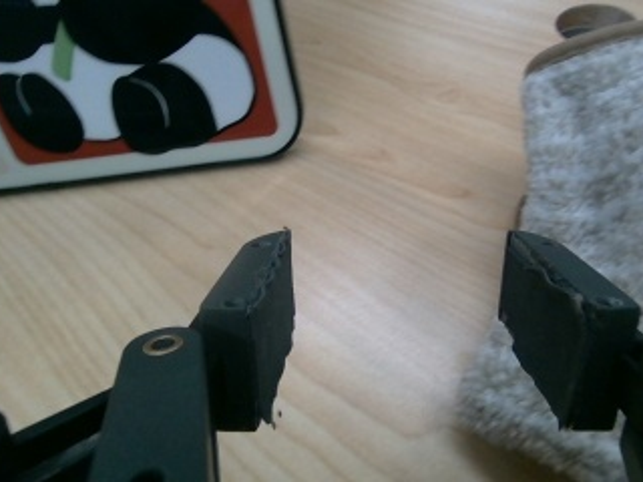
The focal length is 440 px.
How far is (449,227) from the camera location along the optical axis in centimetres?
19.7

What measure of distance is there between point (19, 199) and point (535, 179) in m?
0.27

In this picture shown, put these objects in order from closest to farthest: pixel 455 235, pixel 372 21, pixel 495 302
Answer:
1. pixel 495 302
2. pixel 455 235
3. pixel 372 21

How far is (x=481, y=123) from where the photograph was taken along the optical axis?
22.9 centimetres

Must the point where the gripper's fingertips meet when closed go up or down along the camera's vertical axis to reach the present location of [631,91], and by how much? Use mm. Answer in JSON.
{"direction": "up", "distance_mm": 56}

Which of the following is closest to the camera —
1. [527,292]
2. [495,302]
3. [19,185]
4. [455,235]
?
[527,292]

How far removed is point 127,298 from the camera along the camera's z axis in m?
0.21

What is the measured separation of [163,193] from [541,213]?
0.623 feet

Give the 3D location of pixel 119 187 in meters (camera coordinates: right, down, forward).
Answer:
(-0.112, -0.030, 0.254)

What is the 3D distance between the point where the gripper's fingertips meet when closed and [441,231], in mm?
94

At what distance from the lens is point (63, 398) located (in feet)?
0.62

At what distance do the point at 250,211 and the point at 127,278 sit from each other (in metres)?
0.07

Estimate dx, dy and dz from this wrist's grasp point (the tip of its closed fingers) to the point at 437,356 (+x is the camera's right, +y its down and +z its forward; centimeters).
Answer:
(2.5, 3.8, 5.4)

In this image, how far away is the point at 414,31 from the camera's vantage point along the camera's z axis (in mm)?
288

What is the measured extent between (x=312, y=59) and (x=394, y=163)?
0.11 metres

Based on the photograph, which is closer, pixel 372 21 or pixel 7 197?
pixel 7 197

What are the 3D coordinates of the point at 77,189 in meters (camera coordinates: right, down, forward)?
(-0.137, -0.029, 0.260)

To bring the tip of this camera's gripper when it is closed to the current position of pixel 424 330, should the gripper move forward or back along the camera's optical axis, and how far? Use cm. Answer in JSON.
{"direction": "forward", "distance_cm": 6.2}

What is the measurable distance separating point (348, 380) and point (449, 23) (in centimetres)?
24.6

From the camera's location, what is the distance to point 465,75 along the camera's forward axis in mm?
254

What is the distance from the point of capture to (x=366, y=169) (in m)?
0.23

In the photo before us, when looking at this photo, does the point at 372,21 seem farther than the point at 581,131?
Yes

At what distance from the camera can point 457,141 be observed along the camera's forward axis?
226 millimetres

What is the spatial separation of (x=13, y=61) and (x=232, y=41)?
0.10 meters

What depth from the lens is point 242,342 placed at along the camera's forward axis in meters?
0.07

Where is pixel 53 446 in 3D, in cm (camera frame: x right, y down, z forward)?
(-3.7, 2.9, 6.4)

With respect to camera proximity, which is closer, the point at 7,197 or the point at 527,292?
the point at 527,292
